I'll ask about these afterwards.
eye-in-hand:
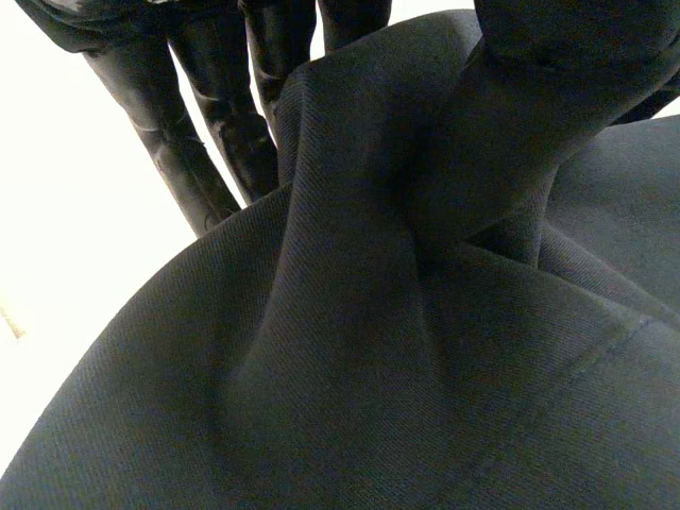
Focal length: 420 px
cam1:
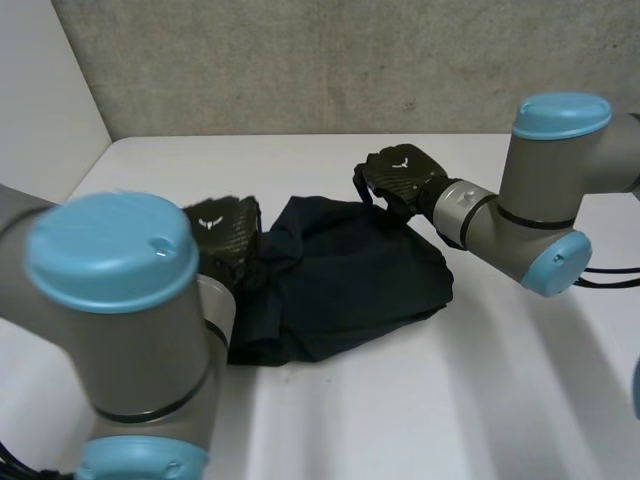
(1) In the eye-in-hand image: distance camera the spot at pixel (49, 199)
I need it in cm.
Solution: approximately 64.3 cm
